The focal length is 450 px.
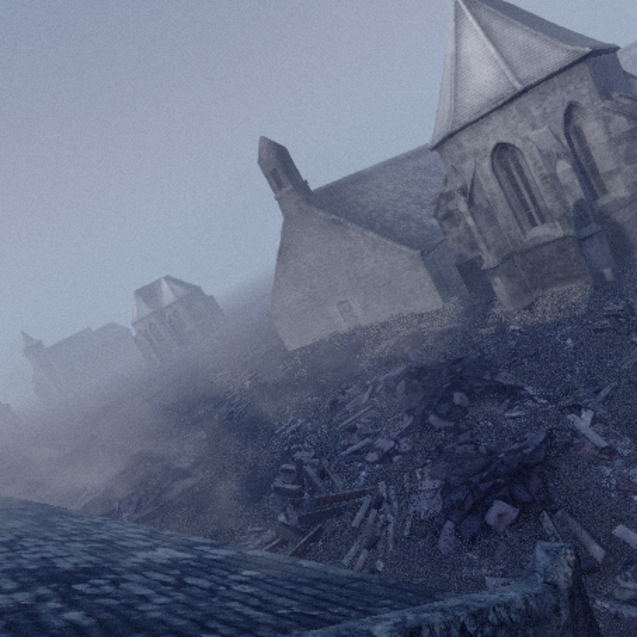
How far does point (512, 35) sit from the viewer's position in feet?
50.8

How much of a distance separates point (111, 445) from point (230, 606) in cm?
3469

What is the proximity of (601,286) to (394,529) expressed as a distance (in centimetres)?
1125

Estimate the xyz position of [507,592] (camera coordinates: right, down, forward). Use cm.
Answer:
(143, 206, 342)

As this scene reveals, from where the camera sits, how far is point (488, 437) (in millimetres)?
11119

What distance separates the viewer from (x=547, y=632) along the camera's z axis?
10.6 feet

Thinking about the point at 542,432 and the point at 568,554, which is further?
the point at 542,432

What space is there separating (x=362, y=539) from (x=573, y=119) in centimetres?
1547

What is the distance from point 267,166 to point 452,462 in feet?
71.3

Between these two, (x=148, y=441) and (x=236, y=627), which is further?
(x=148, y=441)

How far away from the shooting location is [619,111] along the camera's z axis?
47.6 feet

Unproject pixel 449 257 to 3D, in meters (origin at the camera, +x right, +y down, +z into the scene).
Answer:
(7.82, -3.65, 25.99)

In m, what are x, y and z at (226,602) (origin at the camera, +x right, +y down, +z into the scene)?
(-0.78, 2.45, 4.07)

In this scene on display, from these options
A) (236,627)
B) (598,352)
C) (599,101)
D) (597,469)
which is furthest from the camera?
(599,101)

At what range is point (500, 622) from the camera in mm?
3014

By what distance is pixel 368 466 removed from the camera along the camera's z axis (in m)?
13.2

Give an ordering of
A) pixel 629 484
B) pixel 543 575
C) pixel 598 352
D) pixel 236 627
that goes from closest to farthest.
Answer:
pixel 236 627, pixel 543 575, pixel 629 484, pixel 598 352

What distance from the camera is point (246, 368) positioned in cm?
3553

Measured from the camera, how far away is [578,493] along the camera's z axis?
8007mm

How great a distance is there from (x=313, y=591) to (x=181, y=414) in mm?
29407

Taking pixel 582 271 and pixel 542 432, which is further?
pixel 582 271

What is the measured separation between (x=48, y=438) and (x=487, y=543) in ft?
203

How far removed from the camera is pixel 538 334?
14.3m
